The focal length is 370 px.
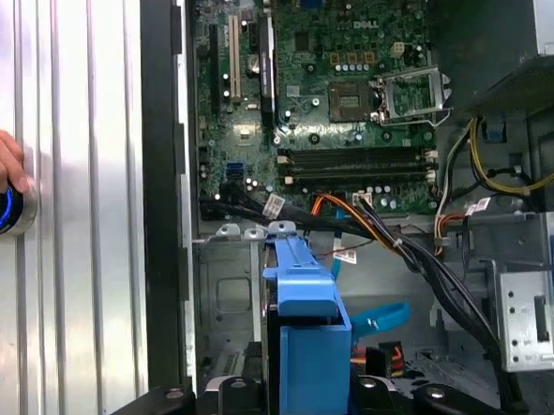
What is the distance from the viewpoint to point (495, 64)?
296 millimetres

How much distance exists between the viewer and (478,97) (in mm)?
324

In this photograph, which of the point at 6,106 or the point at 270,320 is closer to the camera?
the point at 270,320

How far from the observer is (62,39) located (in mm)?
408

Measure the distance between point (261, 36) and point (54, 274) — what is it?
31.8 centimetres

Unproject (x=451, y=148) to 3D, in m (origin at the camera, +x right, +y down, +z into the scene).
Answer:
(0.185, -0.062, 0.396)

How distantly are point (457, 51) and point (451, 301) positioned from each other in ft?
0.76

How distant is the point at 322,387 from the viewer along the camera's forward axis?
10.6 centimetres

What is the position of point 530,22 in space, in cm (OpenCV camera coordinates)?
(17.2, -12.6, 25.6)

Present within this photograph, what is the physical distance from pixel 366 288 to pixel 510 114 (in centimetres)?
22.9

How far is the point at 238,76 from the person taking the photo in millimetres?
374

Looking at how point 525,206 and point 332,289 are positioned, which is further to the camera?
point 525,206

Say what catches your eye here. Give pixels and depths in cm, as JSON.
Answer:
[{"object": "blue carrier", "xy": [307, 348], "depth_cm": 10.5}]

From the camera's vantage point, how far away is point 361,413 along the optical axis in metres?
0.09

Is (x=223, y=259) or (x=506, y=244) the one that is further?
(x=223, y=259)

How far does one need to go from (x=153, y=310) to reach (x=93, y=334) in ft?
0.73

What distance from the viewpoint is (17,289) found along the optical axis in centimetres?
38.3

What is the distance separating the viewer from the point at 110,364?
381mm
